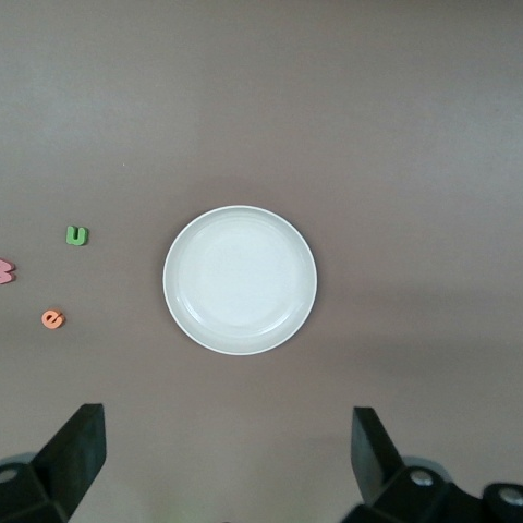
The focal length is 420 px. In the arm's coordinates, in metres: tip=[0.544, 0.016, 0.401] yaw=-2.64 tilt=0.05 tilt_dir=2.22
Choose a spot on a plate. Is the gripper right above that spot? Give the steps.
Plate: pixel (239, 272)
Where the gripper would land: (246, 259)
Gap right in the picture ≈ -0.010 m
Gap up in the picture ≈ -0.018 m
Picture right, in the arm's axes = (cos(yaw), sin(yaw)) = (cos(-2.64), sin(-2.64)) = (-0.877, -0.481)
Picture up, in the arm's axes = (-sin(yaw), cos(yaw)) = (0.481, -0.877)
Move = gap right × picture right + gap up × picture up = -0.010 × (-0.877, -0.481) + (-0.018) × (0.481, -0.877) = (0.000, 0.021) m
Target = tip + move = (0.544, 0.016) + (0.000, 0.021) = (0.544, 0.037) m
Length of the move = √(0.000² + 0.021²) = 0.021 m
Lined up (within 0.02 m)? 0.021 ≥ 0.02, so no
